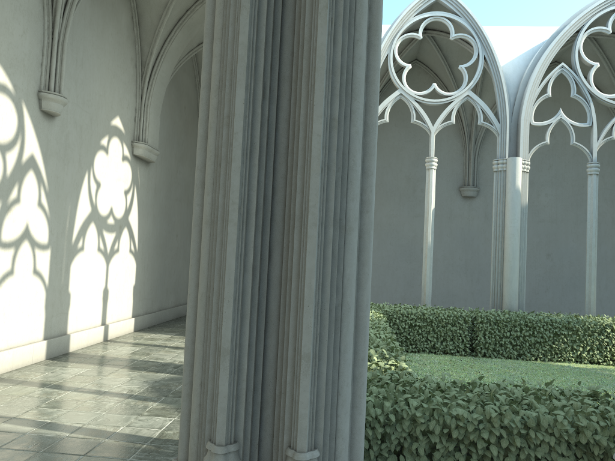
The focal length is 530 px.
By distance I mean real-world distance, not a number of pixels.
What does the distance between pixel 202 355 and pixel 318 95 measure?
59.9 inches

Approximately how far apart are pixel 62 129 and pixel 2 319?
3.14 m

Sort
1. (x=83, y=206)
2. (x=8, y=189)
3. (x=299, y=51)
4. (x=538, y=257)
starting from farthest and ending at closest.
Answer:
(x=538, y=257) → (x=83, y=206) → (x=8, y=189) → (x=299, y=51)

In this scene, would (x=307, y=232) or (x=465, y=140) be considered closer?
(x=307, y=232)

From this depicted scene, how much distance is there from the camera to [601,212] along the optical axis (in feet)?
49.3

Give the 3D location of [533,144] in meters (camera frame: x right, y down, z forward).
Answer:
(6.48, -2.46, 15.31)

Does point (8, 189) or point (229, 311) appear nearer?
point (229, 311)

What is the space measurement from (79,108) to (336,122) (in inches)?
300

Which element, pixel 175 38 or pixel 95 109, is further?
pixel 175 38

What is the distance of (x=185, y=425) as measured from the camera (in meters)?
2.99

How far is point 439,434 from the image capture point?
3.27 metres

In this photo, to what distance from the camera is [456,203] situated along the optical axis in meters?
15.4

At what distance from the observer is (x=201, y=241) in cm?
305

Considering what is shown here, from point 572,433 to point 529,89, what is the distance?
954cm

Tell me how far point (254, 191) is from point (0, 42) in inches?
240

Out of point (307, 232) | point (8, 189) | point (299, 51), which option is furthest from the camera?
point (8, 189)

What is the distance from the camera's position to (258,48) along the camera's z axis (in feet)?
9.39

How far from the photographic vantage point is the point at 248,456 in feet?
9.13

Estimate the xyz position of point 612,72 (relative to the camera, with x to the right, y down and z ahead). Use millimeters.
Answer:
(8095, -4187, 14146)

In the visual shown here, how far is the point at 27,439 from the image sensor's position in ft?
15.9

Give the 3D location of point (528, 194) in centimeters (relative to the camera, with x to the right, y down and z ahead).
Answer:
(634, -104, 1525)

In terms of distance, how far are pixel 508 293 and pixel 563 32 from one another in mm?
5602

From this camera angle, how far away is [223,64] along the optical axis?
297 centimetres
